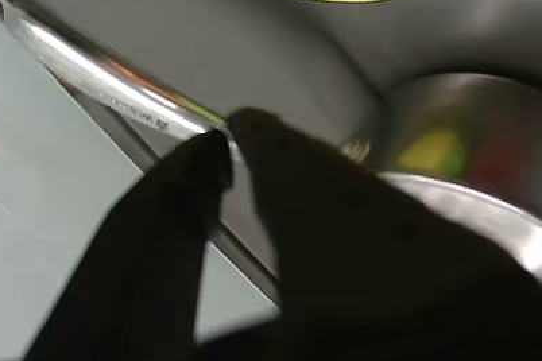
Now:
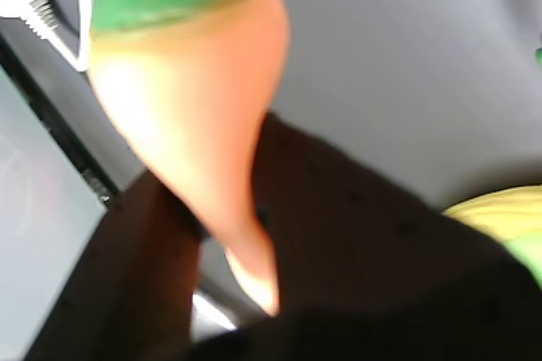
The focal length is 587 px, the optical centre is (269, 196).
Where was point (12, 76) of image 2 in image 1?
out of view
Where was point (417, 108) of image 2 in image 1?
out of view
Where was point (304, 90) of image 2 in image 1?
out of view
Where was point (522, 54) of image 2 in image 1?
out of view
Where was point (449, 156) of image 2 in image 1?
out of view
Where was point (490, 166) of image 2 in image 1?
out of view
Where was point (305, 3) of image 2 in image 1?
out of view
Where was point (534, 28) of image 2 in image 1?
out of view
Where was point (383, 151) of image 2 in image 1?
out of view
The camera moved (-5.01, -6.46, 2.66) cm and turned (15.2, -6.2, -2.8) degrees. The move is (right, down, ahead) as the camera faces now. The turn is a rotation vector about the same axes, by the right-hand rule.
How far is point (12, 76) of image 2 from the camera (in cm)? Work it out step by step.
Match in image 1: out of view, so can't triangulate
Depth ≈ 51.9 cm
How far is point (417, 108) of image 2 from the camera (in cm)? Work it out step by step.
Match in image 1: out of view, so can't triangulate
Depth ≈ 27.0 cm
